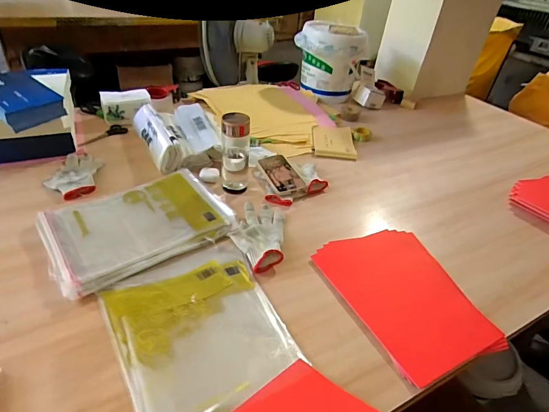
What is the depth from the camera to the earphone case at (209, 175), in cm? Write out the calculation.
Opposite edges: (198, 175), (220, 175)
Actual span across the line of sight: about 5.6 cm
Apparent span = 220 - 198 = 22 px
Focal length: about 350 px
Distance from the camera = focal length * actual span / apparent span = 350 * 5.6 / 22 = 89.1 cm
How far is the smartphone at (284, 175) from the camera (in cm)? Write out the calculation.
Opposite edges: (270, 155), (294, 194)
Actual span across the line of sight: about 12.0 cm
Apparent span = sqrt((294 - 270)^2 + (194 - 155)^2) = 46 px
Distance from the camera = focal length * actual span / apparent span = 350 * 12.0 / 46 = 91.3 cm
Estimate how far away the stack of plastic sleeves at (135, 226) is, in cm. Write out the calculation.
Opposite edges: (49, 266), (233, 211)
Actual span across the line of sight: about 40.5 cm
Apparent span = sqrt((233 - 49)^2 + (266 - 211)^2) = 192 px
Distance from the camera = focal length * actual span / apparent span = 350 * 40.5 / 192 = 73.8 cm
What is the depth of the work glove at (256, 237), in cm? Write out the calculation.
Opposite edges: (252, 204), (252, 271)
Actual span across the line of sight: about 14.1 cm
Apparent span = 271 - 204 = 67 px
Distance from the camera = focal length * actual span / apparent span = 350 * 14.1 / 67 = 73.7 cm
